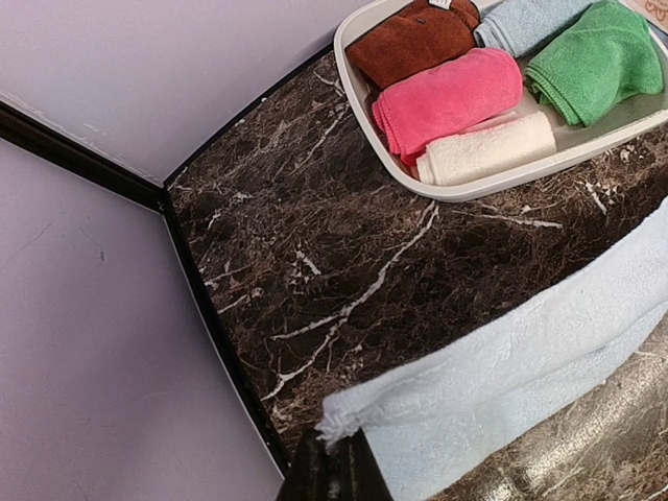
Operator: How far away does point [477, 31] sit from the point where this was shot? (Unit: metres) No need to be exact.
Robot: I'd estimate 0.33 metres.
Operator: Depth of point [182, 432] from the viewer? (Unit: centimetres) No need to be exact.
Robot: Looks like 31 centimetres.
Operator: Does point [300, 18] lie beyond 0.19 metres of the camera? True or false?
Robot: true
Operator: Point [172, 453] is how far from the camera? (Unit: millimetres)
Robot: It's 280 millimetres away.
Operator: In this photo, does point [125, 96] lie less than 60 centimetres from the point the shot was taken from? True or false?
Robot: true
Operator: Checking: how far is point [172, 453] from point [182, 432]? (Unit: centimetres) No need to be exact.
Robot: It's about 3 centimetres.
